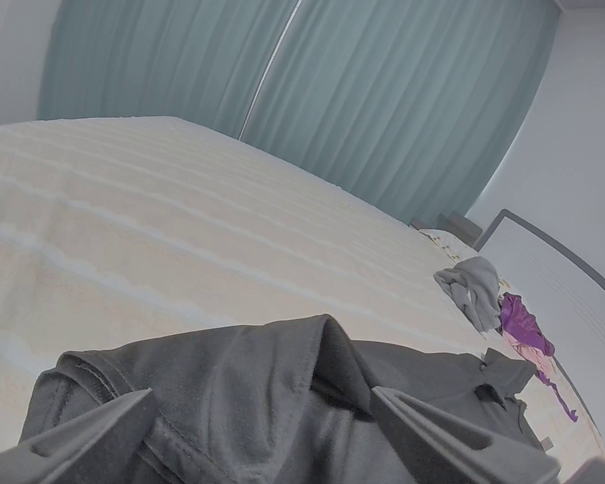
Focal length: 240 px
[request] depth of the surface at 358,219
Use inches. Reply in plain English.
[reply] 28.6 inches or so.
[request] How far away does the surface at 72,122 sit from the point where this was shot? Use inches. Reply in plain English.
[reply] The surface at 72,122 sits about 15.5 inches away.
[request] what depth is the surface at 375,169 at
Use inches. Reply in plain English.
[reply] Approximately 61.0 inches.
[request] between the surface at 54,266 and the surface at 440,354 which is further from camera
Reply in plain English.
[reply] The surface at 440,354, it's more distant.
